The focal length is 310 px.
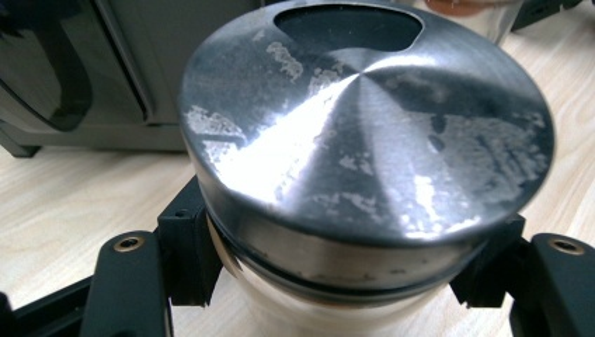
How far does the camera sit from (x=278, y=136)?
0.164 feet

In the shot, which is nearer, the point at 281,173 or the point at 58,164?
the point at 281,173

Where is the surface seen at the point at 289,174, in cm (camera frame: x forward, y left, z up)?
(4.6, 0.1, -0.1)

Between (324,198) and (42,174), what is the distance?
0.240 metres

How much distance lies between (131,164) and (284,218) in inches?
8.07

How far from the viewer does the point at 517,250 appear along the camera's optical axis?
0.072m

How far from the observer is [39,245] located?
6.83 inches

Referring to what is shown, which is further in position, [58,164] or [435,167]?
[58,164]

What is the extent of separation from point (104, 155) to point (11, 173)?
0.190 ft

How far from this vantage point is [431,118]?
0.053 metres

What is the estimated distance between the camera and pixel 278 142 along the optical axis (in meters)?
0.049

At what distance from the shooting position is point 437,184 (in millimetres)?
46

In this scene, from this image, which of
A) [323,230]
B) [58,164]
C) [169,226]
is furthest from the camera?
[58,164]

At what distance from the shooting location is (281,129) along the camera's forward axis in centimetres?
5.1

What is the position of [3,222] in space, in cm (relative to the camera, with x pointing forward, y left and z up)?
(18.2, 17.7, -3.2)

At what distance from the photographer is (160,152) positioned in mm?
217

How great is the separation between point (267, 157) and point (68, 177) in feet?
0.716

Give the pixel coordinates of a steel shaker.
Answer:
(365,150)
